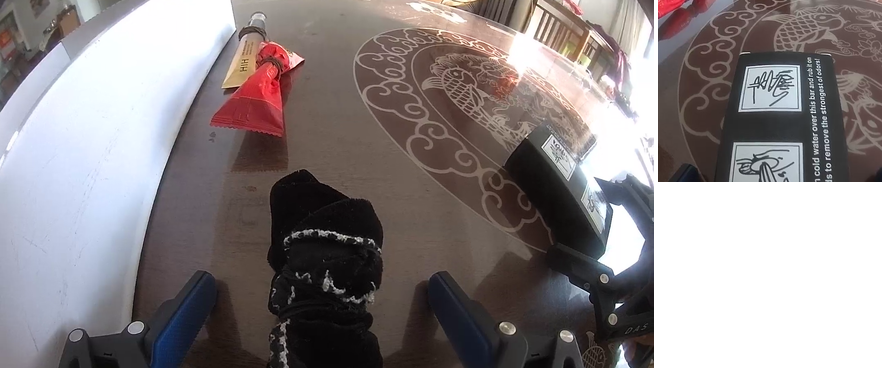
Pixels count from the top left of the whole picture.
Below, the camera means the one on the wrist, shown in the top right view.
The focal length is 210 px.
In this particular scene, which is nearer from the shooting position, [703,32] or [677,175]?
[677,175]

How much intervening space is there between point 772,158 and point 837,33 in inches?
5.89

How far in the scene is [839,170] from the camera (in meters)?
0.08

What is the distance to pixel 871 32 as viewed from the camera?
19.1cm

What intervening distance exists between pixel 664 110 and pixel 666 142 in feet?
0.09

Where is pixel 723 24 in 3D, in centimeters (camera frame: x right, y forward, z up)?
(-4.9, 20.9, 7.0)

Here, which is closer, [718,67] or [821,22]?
[718,67]

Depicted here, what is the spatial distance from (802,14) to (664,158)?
0.19 metres

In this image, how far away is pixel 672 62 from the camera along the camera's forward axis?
178mm

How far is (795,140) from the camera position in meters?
0.09

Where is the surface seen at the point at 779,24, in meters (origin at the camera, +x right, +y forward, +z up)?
(0.009, 0.202, 0.067)

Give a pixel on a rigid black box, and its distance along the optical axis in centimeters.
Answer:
(782, 148), 8.4 centimeters

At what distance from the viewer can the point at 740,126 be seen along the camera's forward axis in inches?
3.66

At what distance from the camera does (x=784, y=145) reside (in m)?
0.09

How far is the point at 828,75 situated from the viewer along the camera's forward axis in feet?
0.36

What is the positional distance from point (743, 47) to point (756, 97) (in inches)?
3.60

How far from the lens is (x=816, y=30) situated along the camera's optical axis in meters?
0.19

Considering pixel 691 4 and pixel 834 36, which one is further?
pixel 691 4
